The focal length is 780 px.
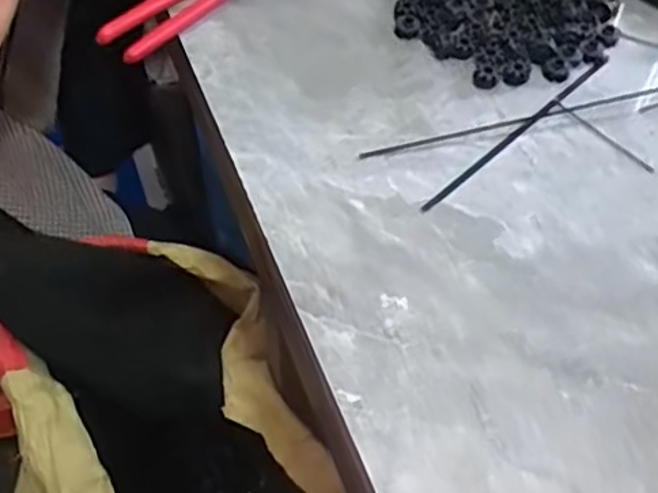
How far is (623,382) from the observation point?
417mm

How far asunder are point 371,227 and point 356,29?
203 mm

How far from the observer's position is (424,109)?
54.9 cm

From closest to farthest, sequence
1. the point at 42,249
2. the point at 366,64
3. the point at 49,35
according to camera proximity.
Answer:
the point at 366,64 → the point at 42,249 → the point at 49,35

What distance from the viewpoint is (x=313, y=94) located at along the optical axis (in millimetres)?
553

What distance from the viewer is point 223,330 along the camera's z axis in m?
0.701

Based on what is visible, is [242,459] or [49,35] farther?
[49,35]

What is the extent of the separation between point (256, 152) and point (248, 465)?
1.040 feet

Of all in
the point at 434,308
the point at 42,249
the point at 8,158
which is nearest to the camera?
the point at 434,308

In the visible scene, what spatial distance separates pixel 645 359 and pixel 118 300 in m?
0.437

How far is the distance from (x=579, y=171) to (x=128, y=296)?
393mm

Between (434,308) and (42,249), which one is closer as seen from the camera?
(434,308)

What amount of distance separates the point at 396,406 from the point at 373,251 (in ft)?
0.331

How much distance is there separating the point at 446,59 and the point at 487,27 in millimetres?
45

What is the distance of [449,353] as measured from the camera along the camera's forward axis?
426 millimetres

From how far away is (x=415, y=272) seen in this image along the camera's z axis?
18.03 inches

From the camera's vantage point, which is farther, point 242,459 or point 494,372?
point 242,459

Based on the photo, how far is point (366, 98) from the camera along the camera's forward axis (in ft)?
1.806

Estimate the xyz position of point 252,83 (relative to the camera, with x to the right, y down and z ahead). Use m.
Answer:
(-0.055, -0.118, 0.558)

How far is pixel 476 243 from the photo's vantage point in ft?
1.562

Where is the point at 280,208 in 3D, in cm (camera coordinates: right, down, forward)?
(-3.0, -2.4, 48.6)

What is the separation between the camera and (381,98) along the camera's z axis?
0.551 meters

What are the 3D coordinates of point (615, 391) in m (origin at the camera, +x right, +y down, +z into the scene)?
(0.149, 0.076, 0.414)
